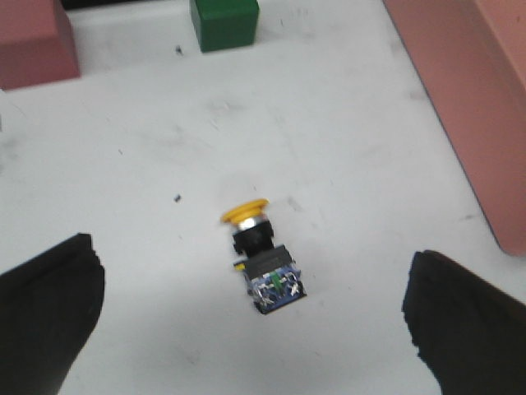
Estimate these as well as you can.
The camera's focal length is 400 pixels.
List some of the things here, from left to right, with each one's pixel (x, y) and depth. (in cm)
red block: [37, 44], 28.1 cm
green block: [218, 24], 31.8 cm
red block: [469, 56], 30.7 cm

